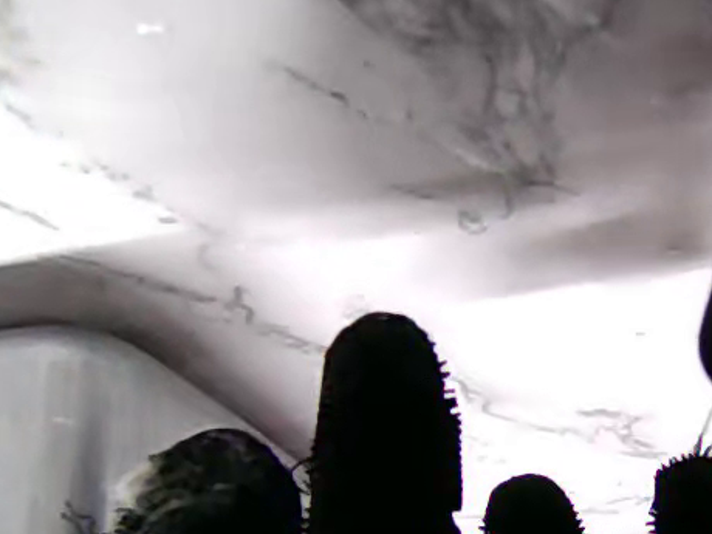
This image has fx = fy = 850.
Operator: I'm trying to figure out if the spot at pixel <194, 254> or the spot at pixel <400, 79> is closer to the camera. Which? Use a full sentence.
Robot: Of the spot at pixel <194, 254> and the spot at pixel <400, 79>, the shallower in depth is the spot at pixel <400, 79>.
Operator: I'm trying to figure out if the spot at pixel <101, 42> or the spot at pixel <163, 339> is closer to the camera. Which? Use a full sentence.
Robot: Of the spot at pixel <101, 42> and the spot at pixel <163, 339>, the shallower in depth is the spot at pixel <101, 42>.
Operator: What depth does the camera see the spot at pixel <8, 41> at? Use a full sentence.
Robot: The scene depth at the spot at pixel <8, 41> is 12.4 centimetres.
Operator: In three-dimensional space, how far apart are the spot at pixel <194, 254> and the spot at pixel <163, 339>? Use a full sentence.
Robot: The spot at pixel <194, 254> and the spot at pixel <163, 339> are 3.4 centimetres apart.
Operator: How far from the camera would you say the spot at pixel <214, 0> is? Use a full sentence.
Robot: The distance between the lens and the spot at pixel <214, 0> is 11.7 centimetres.
